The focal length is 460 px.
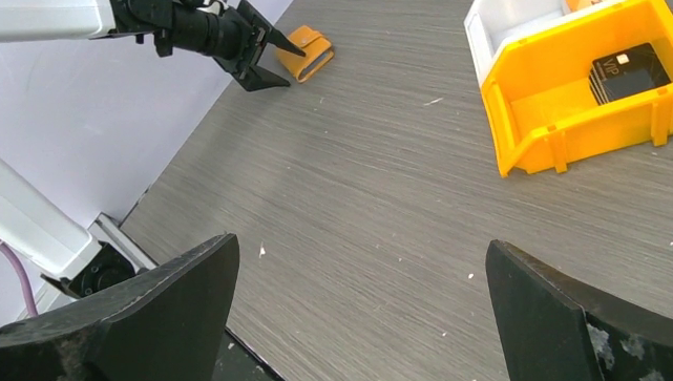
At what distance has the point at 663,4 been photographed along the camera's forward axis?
0.379 meters

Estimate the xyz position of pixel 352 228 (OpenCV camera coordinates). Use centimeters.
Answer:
(2.0, 4.5, 53.9)

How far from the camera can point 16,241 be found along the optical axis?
47.0cm

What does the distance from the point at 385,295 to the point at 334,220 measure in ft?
0.409

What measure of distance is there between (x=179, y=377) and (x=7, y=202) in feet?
1.456

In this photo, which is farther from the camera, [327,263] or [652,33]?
[327,263]

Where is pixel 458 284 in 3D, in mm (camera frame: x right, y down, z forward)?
(120, 93, 438)

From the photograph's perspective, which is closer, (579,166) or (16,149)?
(579,166)

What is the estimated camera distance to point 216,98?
89.1cm

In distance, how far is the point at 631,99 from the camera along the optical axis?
0.356 m

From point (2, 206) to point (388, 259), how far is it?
1.254 ft

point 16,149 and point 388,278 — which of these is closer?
point 388,278

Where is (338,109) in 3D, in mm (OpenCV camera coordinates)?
(4, -116, 657)

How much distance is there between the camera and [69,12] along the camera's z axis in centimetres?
48.1

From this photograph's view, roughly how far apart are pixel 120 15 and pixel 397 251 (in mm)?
404

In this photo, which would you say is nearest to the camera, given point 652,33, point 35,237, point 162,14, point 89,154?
point 652,33

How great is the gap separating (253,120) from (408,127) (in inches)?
11.33

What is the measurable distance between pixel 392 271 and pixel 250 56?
1.232 feet

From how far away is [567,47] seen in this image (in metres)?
0.442

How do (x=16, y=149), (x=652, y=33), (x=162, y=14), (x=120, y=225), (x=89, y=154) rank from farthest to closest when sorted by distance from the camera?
(x=120, y=225)
(x=89, y=154)
(x=16, y=149)
(x=162, y=14)
(x=652, y=33)

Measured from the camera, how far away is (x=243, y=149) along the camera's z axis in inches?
28.46

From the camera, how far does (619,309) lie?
83 mm

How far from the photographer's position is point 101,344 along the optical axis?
0.255ft
